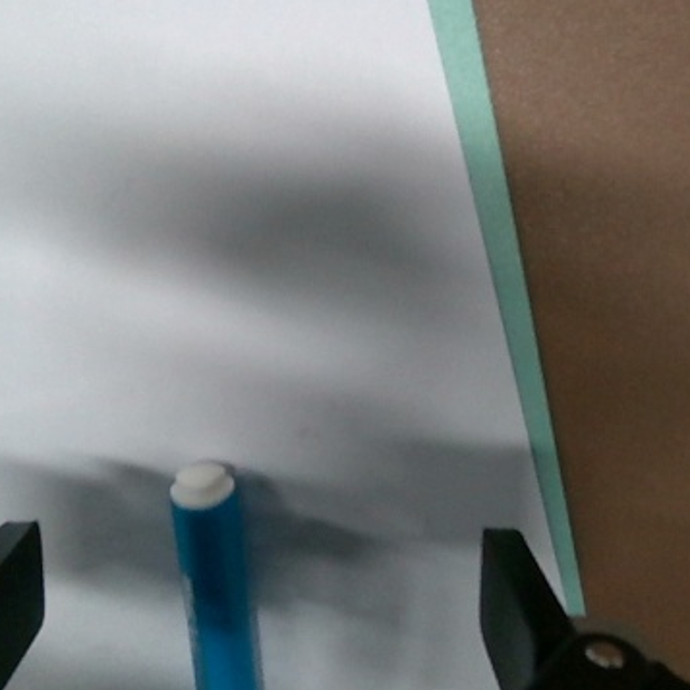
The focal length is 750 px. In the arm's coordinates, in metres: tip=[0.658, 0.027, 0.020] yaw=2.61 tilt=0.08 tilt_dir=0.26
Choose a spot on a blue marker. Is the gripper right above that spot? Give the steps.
Blue marker: pixel (217, 609)
Where the gripper would land: (278, 498)
Gap right in the image ≈ -0.015 m
Gap up in the image ≈ -0.024 m
Image right, in the arm's axes = (cos(yaw), sin(yaw)) = (cos(2.61), sin(2.61)) = (-0.862, 0.507)
Image up, in the arm's axes = (-sin(yaw), cos(yaw)) = (-0.507, -0.862)
Move = gap right · image right + gap up · image up = -0.015 · (-0.862, 0.507) + (-0.024) · (-0.507, -0.862) = (0.025, 0.013) m
Target = tip + move = (0.658, 0.027) + (0.025, 0.013) = (0.683, 0.040) m
Length of the move = √(0.025² + 0.013²) = 0.028 m
Lined up (within 0.02 m)? 0.028 ≥ 0.02, so no
